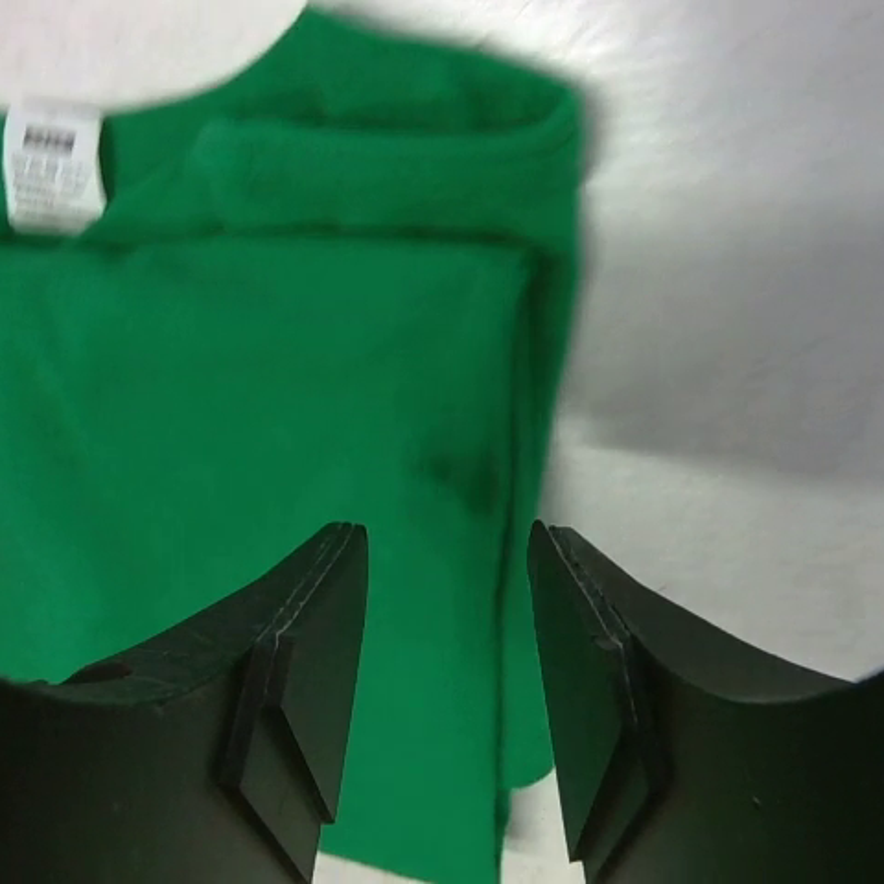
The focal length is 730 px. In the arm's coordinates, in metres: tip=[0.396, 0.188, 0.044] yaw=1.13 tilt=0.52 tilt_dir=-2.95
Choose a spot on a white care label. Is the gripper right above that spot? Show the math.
White care label: at (54, 185)
Going straight down, the gripper lands at: (471, 472)
Error right in the picture: about -0.119 m
Error up in the picture: about 0.059 m
Picture right, in the arm's axes = (cos(yaw), sin(yaw)) = (cos(1.13), sin(1.13)) = (0.427, 0.904)
Picture up, in the arm's axes = (-sin(yaw), cos(yaw)) = (-0.904, 0.427)
Move = error right * picture right + error up * picture up = -0.119 * (0.427, 0.904) + 0.059 * (-0.904, 0.427) = (-0.104, -0.082) m
Goal = tip + move = (0.396, 0.188) + (-0.104, -0.082) = (0.292, 0.106) m
Length of the move = sqrt((-0.104)^2 + (-0.082)^2) = 0.132 m
Lined up (within 0.02 m)? 0.132 >= 0.02, so no
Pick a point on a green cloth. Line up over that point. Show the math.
Green cloth: at (302, 330)
Going straight down, the gripper lands at: (471, 472)
Error right in the picture: about -0.043 m
Error up in the picture: about 0.030 m
Picture right, in the arm's axes = (cos(yaw), sin(yaw)) = (cos(1.13), sin(1.13)) = (0.427, 0.904)
Picture up, in the arm's axes = (-sin(yaw), cos(yaw)) = (-0.904, 0.427)
Move = error right * picture right + error up * picture up = -0.043 * (0.427, 0.904) + 0.030 * (-0.904, 0.427) = (-0.045, -0.026) m
Goal = tip + move = (0.396, 0.188) + (-0.045, -0.026) = (0.351, 0.162) m
Length of the move = sqrt((-0.045)^2 + (-0.026)^2) = 0.052 m
Lined up before moving (within 0.02 m)? 0.052 >= 0.02, so no
